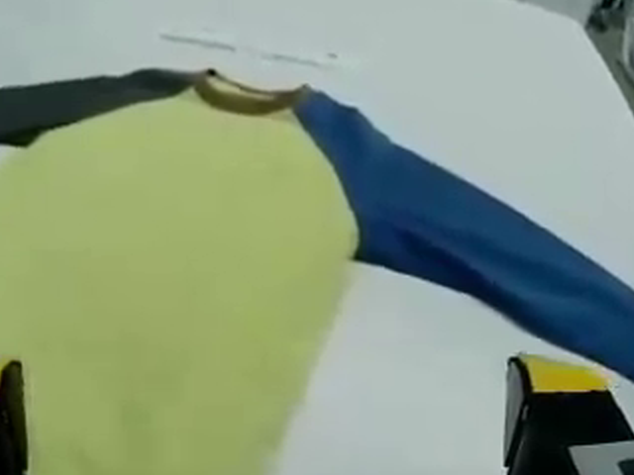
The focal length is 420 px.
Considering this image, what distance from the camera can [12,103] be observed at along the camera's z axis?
40.7 cm

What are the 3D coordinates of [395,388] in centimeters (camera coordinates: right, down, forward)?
(5.0, 9.4, 24.6)

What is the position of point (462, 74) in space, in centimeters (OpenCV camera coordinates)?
(20.4, -21.4, 51.7)

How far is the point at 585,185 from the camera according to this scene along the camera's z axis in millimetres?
387

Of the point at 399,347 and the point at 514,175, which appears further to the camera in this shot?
the point at 514,175

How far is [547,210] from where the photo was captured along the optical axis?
14.07 inches

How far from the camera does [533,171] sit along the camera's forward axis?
1.294 feet

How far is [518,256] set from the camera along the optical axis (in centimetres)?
31.5

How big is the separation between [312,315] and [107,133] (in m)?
0.277

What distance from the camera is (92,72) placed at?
0.462 metres

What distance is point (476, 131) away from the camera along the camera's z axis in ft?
1.409

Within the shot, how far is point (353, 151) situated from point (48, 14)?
0.695 metres

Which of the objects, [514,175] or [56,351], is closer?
[56,351]

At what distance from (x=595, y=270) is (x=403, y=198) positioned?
0.190 meters

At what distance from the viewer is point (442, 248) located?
30.9 cm

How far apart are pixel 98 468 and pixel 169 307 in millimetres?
118

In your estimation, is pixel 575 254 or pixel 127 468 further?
pixel 575 254

